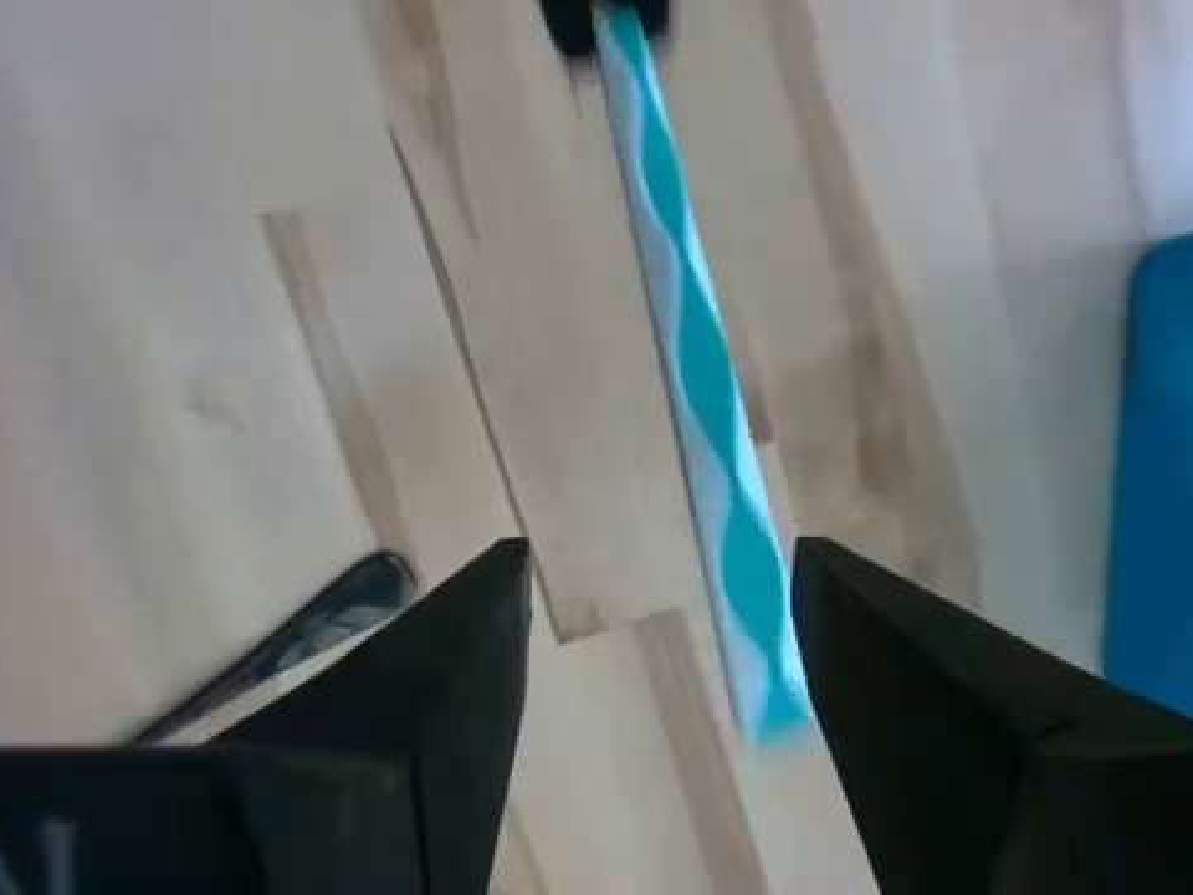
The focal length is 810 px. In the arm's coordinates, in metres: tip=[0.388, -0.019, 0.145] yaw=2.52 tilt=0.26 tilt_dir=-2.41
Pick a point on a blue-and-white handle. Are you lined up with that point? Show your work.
Blue-and-white handle: pixel (744, 560)
Where the gripper would land: (610, 450)
Error right in the image ≈ 0.013 m
Error up in the image ≈ -0.003 m
Image right, in the arm's axes = (cos(yaw), sin(yaw)) = (cos(2.52), sin(2.52)) = (-0.813, 0.582)
Image up, in the arm's axes = (-sin(yaw), cos(yaw)) = (-0.582, -0.813)
Move = error right · image right + error up · image up = 0.013 · (-0.813, 0.582) + (-0.003) · (-0.582, -0.813) = (-0.009, 0.010) m
Target = tip + move = (0.388, -0.019) + (-0.009, 0.010) = (0.379, -0.009) m
Length of the move = √((-0.009)² + 0.010²) = 0.013 m
Lined up (within 0.02 m)? 0.013 < 0.02, so yes
